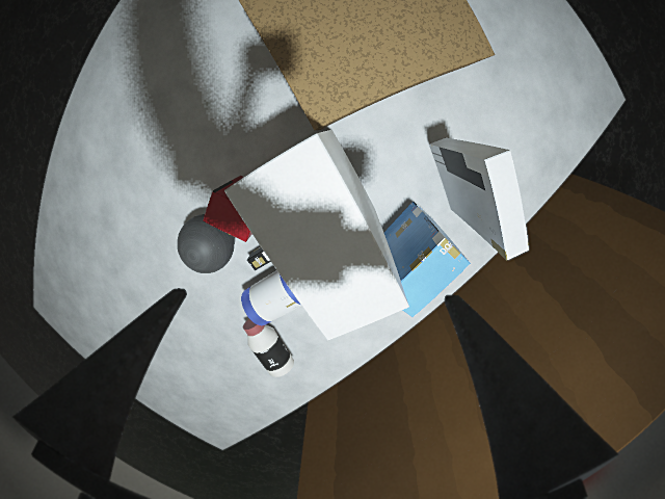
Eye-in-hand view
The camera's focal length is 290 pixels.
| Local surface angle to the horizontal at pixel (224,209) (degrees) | 0° |
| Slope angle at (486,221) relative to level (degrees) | 90° |
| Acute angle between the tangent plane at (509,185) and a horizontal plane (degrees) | 0° |
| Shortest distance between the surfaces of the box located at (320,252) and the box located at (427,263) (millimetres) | 30 mm |
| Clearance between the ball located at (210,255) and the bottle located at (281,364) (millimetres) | 98 mm |
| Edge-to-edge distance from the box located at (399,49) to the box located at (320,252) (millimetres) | 6 mm |
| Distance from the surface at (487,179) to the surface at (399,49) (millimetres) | 136 mm |
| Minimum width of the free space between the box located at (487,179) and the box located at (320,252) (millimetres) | 90 mm |
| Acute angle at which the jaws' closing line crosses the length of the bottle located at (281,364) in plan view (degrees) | 68° |
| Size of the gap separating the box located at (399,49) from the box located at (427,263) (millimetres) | 125 mm |
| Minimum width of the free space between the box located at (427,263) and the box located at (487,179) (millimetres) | 26 mm |
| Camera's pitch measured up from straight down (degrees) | 24° |
